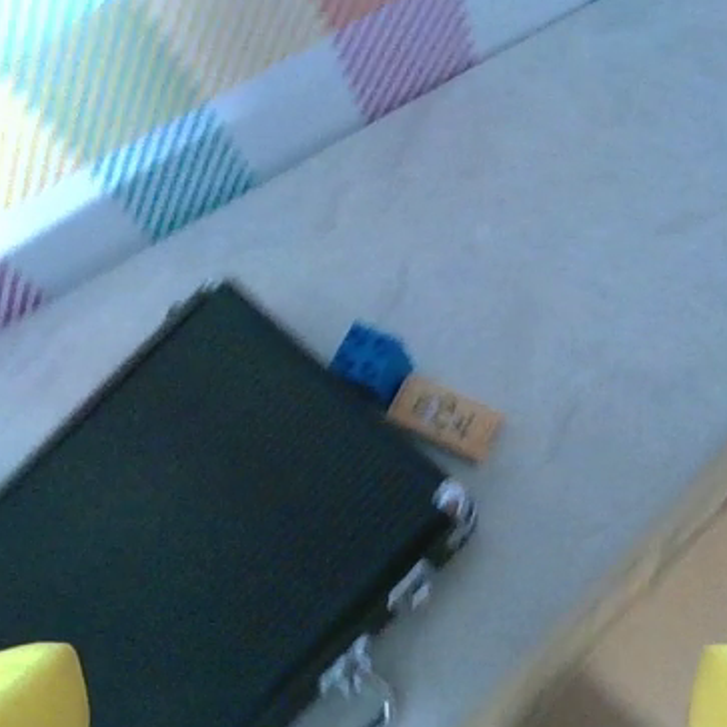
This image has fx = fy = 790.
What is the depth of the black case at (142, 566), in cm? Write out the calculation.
Actual size ≈ 20.2 cm
Opposite edges: (32, 457), (293, 717)
Apparent size = sqrt((293 - 32)^2 + (717 - 457)^2) = 368 px
Depth = focal length * actual size / apparent size = 790 * 20.2 / 368 = 43.4 cm
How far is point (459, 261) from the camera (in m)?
0.50
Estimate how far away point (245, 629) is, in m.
0.38
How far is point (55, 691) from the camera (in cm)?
8.6
